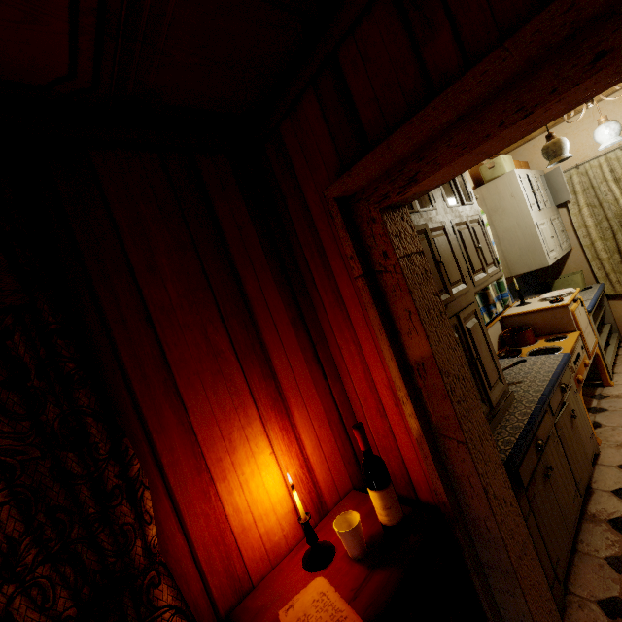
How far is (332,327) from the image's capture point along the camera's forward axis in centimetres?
178

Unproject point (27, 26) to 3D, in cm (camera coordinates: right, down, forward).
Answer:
(-85, -86, 94)

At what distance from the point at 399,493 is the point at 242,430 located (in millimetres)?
1008

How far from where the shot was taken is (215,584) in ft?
4.03

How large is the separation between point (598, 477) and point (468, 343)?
5.03 ft

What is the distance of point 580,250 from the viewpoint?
4176mm

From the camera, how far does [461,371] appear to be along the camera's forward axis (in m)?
1.39

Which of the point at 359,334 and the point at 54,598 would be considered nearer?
the point at 54,598

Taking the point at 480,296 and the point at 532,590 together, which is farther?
the point at 480,296

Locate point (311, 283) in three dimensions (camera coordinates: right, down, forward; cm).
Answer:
(0, -16, 181)

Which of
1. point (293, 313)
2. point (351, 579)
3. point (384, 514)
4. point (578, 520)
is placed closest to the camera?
point (351, 579)

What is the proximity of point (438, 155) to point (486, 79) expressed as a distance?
0.23 metres

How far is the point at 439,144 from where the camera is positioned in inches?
41.3

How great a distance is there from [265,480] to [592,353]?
10.7ft

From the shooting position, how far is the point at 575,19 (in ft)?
2.39

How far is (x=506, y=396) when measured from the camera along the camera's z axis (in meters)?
2.00

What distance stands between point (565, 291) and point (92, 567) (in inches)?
163

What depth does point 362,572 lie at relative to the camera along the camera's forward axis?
1181 millimetres

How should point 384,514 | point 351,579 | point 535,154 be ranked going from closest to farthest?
point 351,579 → point 384,514 → point 535,154

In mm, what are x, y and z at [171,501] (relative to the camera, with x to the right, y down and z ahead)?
(-538, 737, 1200)

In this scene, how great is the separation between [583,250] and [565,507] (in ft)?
12.3

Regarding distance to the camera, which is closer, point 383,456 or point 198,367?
point 198,367

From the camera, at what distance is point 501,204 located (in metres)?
3.55
